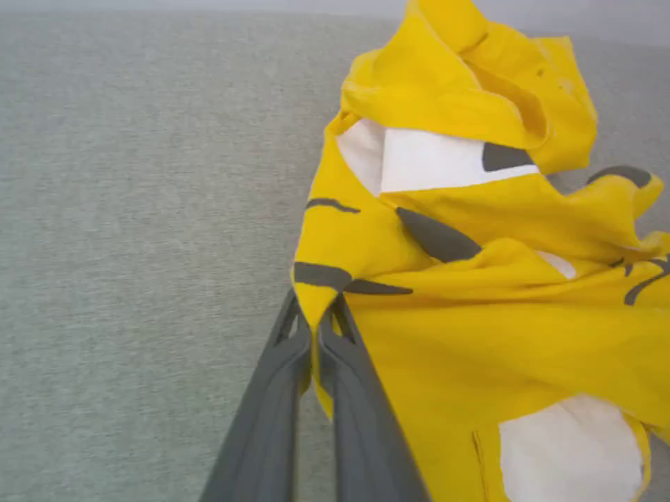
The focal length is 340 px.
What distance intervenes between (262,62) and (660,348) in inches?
10.01

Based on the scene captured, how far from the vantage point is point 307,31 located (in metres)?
0.246

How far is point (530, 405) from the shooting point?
0.135 meters

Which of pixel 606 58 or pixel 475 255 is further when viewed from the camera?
pixel 606 58

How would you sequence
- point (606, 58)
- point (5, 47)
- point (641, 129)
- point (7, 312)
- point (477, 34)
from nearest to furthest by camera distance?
1. point (7, 312)
2. point (477, 34)
3. point (5, 47)
4. point (641, 129)
5. point (606, 58)

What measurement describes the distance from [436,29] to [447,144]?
2.51 inches

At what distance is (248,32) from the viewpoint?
0.234 m

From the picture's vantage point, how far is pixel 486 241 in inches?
5.98

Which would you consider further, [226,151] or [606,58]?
[606,58]

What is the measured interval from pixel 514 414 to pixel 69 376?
0.558 ft

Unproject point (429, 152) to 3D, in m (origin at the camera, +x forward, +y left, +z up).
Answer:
(0.136, -0.037, 0.039)

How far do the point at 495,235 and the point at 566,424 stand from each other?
0.079m

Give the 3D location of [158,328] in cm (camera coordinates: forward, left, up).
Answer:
(13.9, 7.2, -3.2)

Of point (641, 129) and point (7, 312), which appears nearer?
point (7, 312)

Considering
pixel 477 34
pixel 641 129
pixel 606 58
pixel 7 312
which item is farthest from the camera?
pixel 606 58

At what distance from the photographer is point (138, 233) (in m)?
0.153

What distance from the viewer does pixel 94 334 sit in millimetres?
133

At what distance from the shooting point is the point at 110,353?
0.132 m

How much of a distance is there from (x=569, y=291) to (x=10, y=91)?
0.299 m

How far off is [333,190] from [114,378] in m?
0.112

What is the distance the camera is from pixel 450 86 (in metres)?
0.136

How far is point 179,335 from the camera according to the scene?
139 millimetres

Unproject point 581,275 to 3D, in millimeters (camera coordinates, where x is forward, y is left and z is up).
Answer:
(153, -109, -11)
